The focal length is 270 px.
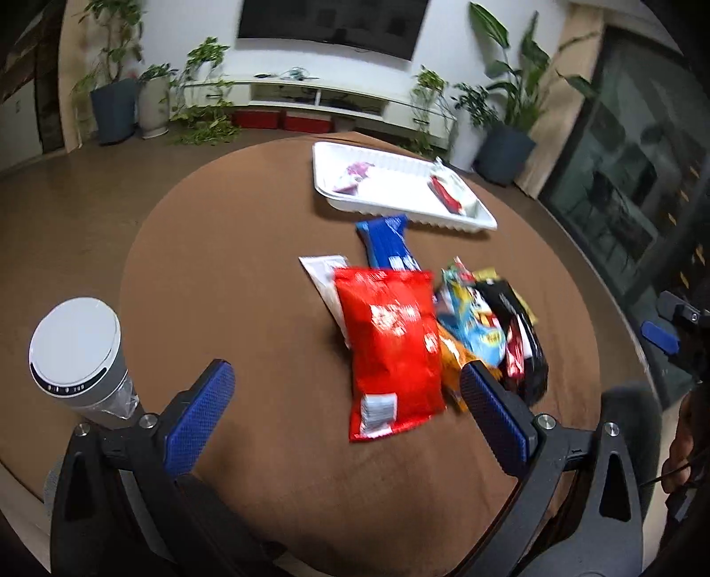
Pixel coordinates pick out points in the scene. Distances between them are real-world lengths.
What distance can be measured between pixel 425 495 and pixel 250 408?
15.5 centimetres

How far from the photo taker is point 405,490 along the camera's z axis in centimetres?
16.5

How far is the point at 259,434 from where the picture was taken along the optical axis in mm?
175

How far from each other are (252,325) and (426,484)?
0.20m

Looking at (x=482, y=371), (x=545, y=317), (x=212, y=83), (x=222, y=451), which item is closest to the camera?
(x=482, y=371)

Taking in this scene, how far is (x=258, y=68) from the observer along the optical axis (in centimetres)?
158.6

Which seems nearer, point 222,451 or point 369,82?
point 222,451

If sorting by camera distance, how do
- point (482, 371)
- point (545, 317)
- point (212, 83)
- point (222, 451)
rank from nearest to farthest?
point (482, 371) < point (222, 451) < point (545, 317) < point (212, 83)

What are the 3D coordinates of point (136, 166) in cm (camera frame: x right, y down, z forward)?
(-145.7, -82.9, 133.0)

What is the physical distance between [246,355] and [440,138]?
2273 mm

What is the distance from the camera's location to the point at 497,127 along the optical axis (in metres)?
1.77

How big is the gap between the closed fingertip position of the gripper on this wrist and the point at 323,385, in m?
0.10

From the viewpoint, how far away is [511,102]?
1.65 meters

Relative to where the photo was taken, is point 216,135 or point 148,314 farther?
point 216,135

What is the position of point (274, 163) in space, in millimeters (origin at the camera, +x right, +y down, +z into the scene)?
(-136, -228, 458)

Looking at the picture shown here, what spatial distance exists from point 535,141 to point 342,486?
108.04 inches

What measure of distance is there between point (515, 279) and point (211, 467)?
0.45 m

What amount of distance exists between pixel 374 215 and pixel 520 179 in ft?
8.80

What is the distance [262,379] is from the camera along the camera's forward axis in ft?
0.68

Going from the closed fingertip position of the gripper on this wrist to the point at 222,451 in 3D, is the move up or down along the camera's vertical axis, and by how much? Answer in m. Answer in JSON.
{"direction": "down", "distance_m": 0.085}

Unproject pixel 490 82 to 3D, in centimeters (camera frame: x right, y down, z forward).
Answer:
(127.7, -182.7, 169.2)

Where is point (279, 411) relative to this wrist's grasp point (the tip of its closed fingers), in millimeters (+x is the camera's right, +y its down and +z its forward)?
(-52, 61, 61)

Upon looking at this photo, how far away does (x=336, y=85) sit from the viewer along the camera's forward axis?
5.492ft

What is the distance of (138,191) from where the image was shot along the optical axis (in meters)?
1.18

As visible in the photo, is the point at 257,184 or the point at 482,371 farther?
the point at 257,184

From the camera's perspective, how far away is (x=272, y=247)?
31.1 centimetres

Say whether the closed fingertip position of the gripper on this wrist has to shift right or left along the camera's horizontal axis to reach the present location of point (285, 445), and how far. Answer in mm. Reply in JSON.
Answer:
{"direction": "left", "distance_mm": 46}
